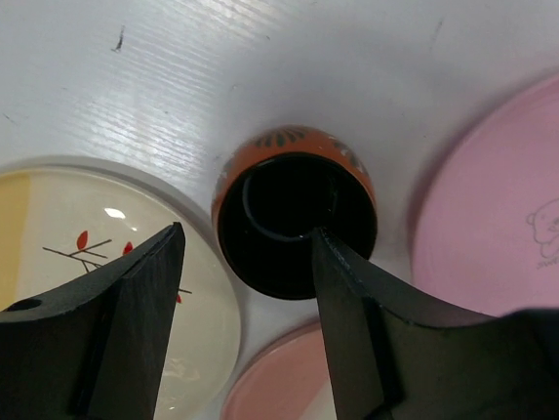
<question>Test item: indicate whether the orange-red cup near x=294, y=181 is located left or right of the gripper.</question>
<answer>Right</answer>
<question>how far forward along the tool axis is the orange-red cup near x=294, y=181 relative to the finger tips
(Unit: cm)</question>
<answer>~5.9 centimetres</answer>
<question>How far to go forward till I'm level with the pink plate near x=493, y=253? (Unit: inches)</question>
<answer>~1.6 inches</answer>
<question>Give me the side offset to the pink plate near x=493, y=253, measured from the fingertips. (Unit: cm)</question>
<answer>Right: 15.2 centimetres</answer>
